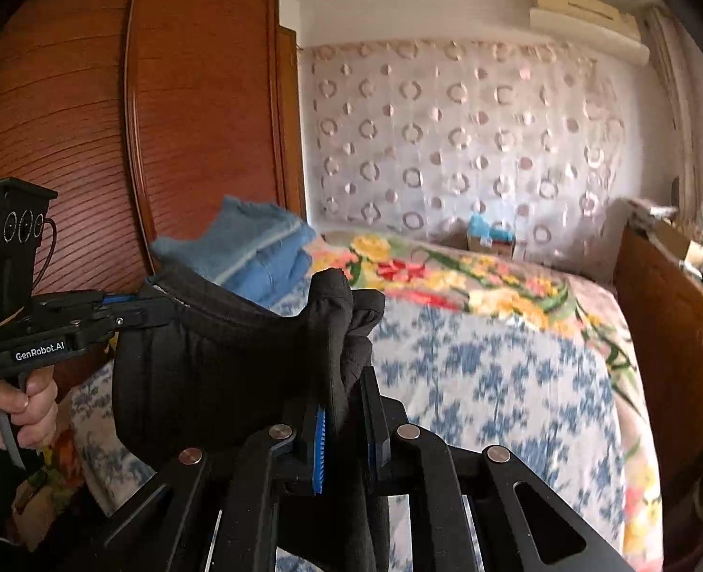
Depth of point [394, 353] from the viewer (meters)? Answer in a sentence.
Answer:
The camera is separated from point [394, 353] by 0.357 meters.
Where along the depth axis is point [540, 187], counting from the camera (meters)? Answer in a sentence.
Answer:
Point [540, 187] sits 1.480 meters from the camera.
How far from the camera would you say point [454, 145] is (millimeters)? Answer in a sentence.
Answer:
Relative to the camera, point [454, 145] sits at a depth of 1620 millimeters.
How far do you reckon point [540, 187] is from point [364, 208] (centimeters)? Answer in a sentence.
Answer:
From point [540, 187] to point [364, 208] it is 122.3 centimeters.
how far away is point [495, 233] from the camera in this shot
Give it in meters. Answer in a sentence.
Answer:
Looking through the camera, point [495, 233] is about 1.652 meters away.
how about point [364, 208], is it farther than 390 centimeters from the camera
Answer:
no
